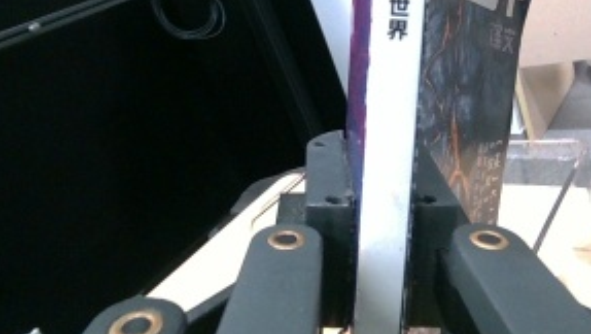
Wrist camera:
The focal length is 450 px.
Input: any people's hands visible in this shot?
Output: No, none visible
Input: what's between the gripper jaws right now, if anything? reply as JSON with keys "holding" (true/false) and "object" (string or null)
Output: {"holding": true, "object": "book with a white spine"}
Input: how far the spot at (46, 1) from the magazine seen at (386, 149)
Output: Around 1.46 metres.
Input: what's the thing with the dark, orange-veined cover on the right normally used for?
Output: Reading
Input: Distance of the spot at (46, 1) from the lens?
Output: Around 1.26 metres.
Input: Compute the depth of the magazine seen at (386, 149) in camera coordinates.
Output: Around 0.07 metres.
